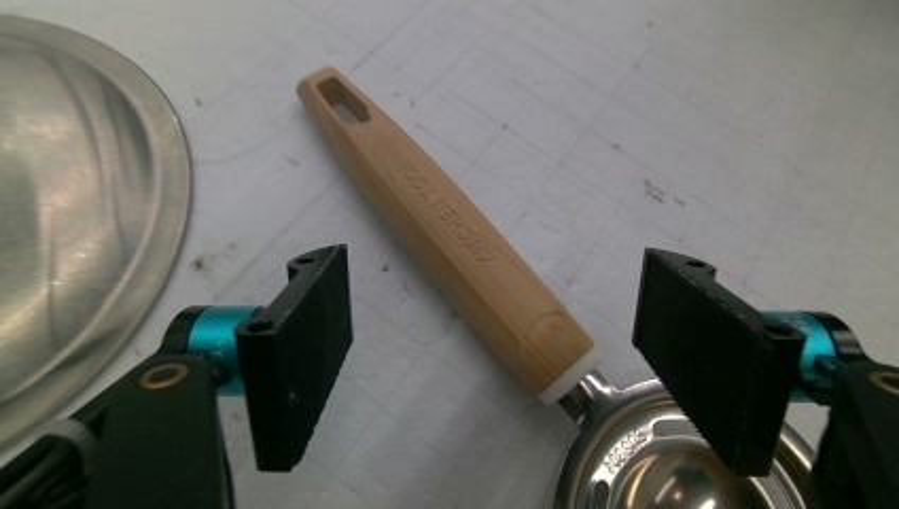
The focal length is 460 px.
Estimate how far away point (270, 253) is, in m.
0.13
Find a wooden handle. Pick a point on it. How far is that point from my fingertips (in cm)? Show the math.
Where the fingertips would meet: at (489, 285), depth ≈ 11.4 cm
Wooden handle: at (514, 312), depth ≈ 11.5 cm
Ahead = object depth - fingertip depth = 11.5 - 11.4 = 0.1 cm
Right of the fingertips ≈ 0.6 cm
Down from the fingertips ≈ 0.7 cm
Straight-line distance = √(ahead² + right² + down²) = √(0.1² + 0.6² + 0.7²) = 0.9 cm
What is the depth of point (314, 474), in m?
0.11
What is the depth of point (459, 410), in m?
0.12
